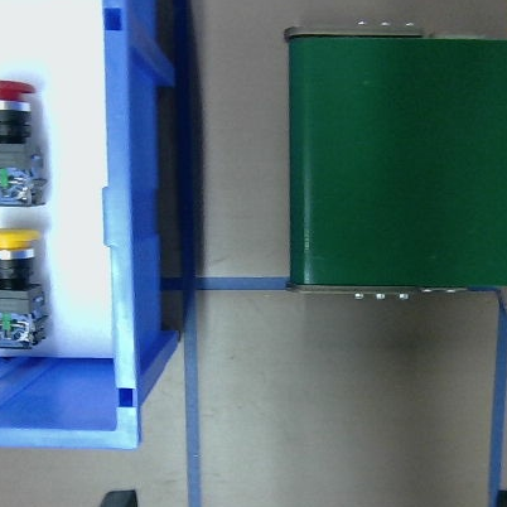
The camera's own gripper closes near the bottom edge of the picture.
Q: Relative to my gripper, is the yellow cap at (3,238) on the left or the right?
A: left
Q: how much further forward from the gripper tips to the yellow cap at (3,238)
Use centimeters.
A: 21.8 cm
